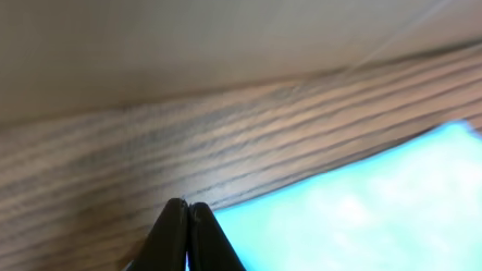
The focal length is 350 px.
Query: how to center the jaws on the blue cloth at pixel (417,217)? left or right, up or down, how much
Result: Adjust 11.2 cm right and 5.8 cm down.
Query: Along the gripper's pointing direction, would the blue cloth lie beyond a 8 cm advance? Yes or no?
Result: No
